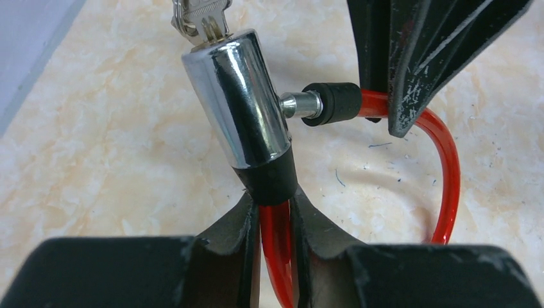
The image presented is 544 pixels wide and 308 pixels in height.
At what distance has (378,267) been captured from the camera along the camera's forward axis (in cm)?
3.2

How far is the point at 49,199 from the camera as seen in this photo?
26.7 cm

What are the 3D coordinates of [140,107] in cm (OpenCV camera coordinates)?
(-14.4, -4.9, 29.1)

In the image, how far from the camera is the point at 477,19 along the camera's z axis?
0.401 feet

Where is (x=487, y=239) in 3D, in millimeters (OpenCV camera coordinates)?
(197, 80, 255)

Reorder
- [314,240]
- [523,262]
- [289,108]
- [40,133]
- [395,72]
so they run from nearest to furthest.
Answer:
[314,240], [289,108], [395,72], [523,262], [40,133]

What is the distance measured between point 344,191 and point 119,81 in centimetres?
26.4

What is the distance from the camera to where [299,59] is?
0.304 meters

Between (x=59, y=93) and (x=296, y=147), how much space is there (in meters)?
0.261

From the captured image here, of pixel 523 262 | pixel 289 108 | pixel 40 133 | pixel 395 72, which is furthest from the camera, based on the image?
pixel 40 133

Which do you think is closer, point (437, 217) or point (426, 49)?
point (426, 49)

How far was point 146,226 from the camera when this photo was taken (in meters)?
0.259

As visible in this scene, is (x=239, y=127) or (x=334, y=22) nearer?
(x=239, y=127)

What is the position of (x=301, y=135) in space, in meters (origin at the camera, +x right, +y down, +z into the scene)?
(0.026, -0.019, 0.282)

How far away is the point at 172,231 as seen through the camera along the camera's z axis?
258 millimetres

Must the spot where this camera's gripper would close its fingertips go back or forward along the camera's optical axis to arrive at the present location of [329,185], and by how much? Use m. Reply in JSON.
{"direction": "forward", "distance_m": 0.119}

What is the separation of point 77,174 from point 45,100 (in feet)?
0.312

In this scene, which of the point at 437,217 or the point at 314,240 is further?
the point at 437,217

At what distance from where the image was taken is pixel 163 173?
273 mm

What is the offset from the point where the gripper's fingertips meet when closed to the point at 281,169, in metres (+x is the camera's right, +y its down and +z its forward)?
(0.002, -0.013, -0.045)

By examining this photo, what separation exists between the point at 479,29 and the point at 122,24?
13.62 inches

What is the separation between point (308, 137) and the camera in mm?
281

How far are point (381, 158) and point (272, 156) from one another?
205 mm

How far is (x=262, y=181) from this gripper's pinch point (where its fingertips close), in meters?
0.047

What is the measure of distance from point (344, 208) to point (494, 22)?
182 millimetres

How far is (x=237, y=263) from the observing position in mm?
49

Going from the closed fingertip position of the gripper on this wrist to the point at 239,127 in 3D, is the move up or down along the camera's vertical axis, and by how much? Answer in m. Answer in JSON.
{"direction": "up", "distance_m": 0.028}
